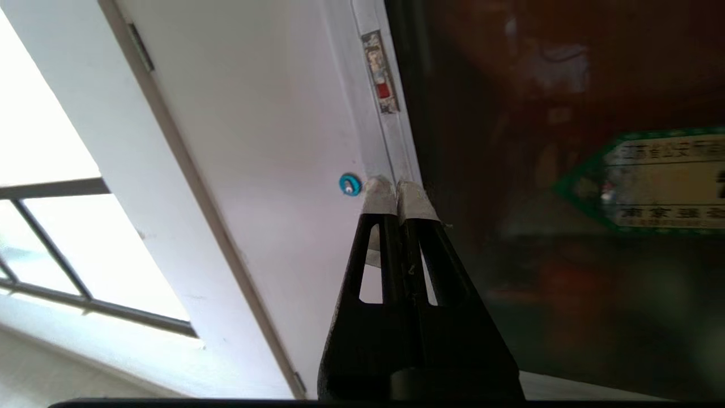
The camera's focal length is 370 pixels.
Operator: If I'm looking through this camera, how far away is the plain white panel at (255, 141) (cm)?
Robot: 87.4 cm
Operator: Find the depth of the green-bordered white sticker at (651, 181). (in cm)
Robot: 36.2 cm
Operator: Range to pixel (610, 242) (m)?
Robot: 0.409 m
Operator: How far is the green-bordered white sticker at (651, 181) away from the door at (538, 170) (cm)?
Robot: 10.4 cm
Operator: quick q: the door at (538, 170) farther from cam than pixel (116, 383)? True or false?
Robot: false
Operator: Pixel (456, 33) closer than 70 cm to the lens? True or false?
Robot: true
